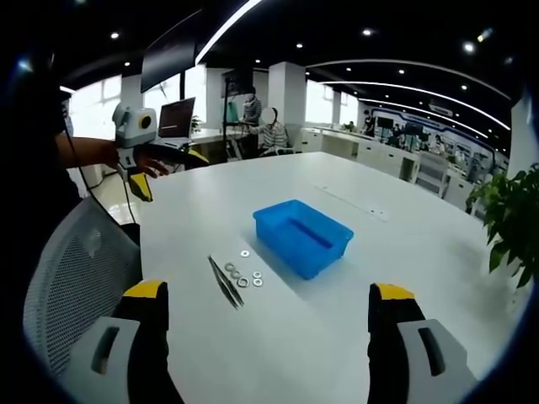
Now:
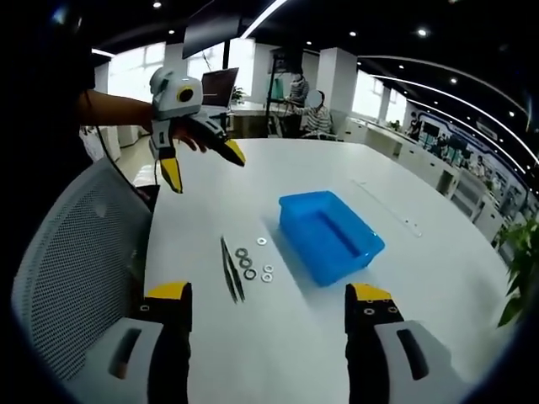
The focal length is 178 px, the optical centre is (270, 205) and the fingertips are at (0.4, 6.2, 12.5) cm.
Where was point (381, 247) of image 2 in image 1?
[351, 236]
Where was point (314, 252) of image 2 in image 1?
[293, 251]
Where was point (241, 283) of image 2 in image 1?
[237, 291]
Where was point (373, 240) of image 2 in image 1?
[342, 232]
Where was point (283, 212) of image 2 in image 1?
[258, 225]
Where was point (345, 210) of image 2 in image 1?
[313, 213]
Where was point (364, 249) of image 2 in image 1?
[335, 241]
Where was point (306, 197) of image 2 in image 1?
[276, 208]
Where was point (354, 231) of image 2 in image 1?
[324, 228]
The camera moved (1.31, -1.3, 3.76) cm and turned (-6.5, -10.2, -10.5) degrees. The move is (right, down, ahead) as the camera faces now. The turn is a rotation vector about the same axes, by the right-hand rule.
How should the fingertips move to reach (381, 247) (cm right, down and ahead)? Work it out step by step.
Same point in image 1: (351, 236)
Lens distortion: too large to triangulate
Depth ≈ 23.1 cm
Right of the camera ≈ 17.2 cm
Down from the camera ≈ 6.5 cm
Offset = (right, down, depth) − fingertips = (17.2, 6.5, 23.1) − (0.4, 6.2, 12.5) = (16.8, 0.3, 10.6) cm
Would closing now pinch that exact spot? no
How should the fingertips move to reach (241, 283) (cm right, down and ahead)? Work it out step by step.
Same point in image 1: (237, 291)
Lens distortion: too large to triangulate
Depth ≈ 22.7 cm
Right of the camera ≈ -4.0 cm
Down from the camera ≈ 10.7 cm
Offset = (right, down, depth) − fingertips = (-4.0, 10.7, 22.7) − (0.4, 6.2, 12.5) = (-4.4, 4.5, 10.2) cm
Would closing now pinch that exact spot? no
